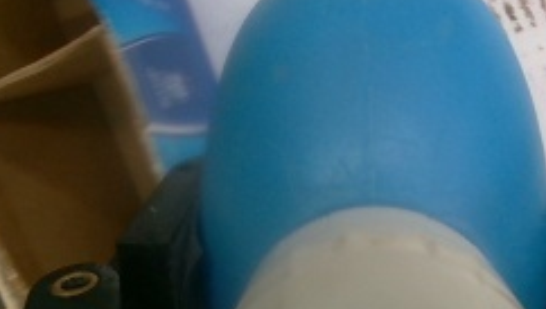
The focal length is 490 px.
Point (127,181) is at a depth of 387 mm.
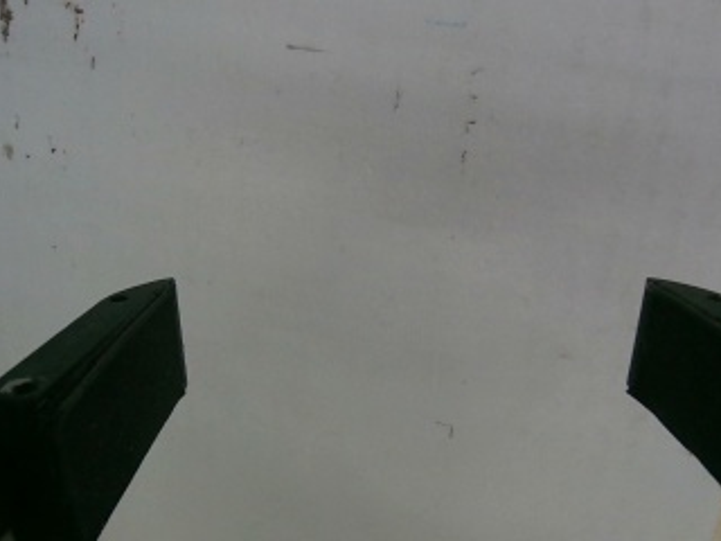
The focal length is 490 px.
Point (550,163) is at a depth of 171 mm.
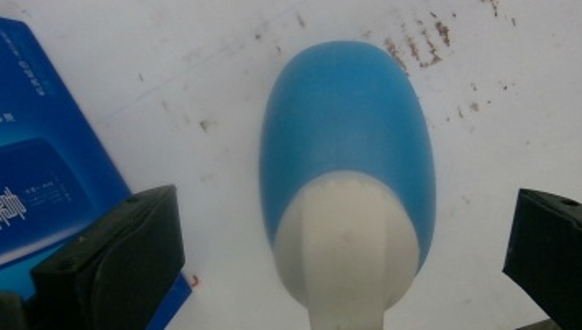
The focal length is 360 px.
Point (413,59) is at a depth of 240 mm.
